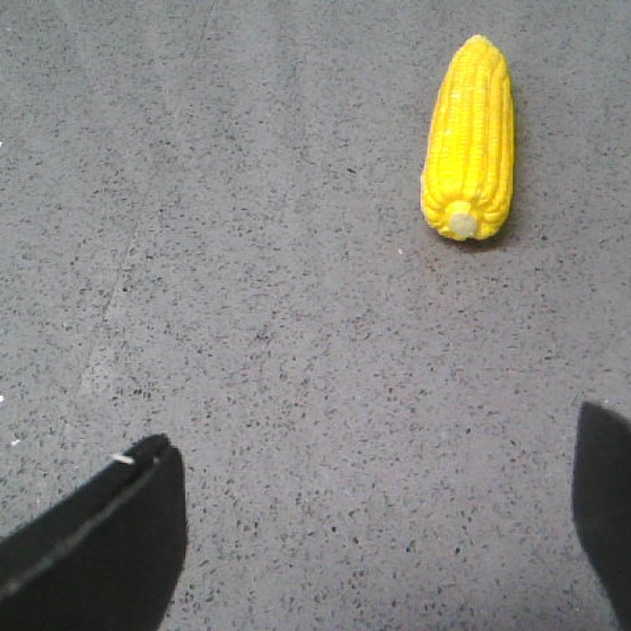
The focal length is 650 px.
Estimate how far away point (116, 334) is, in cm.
33.3
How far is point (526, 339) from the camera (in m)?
0.329
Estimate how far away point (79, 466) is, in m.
0.289
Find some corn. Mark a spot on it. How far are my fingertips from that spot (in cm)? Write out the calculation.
Where the fingertips would meet: pixel (387, 477), depth ≈ 11.7 cm
Corn: pixel (469, 164), depth ≈ 34.4 cm
Forward = object depth - fingertip depth = 34.4 - 11.7 = 22.7 cm
Right of the fingertips ≈ 5.0 cm
Down from the fingertips ≈ -10.4 cm
Distance = sqrt(forward^2 + right^2 + down^2) = sqrt(22.7^2 + 5.0^2 + (-10.4)^2) = 25.5 cm
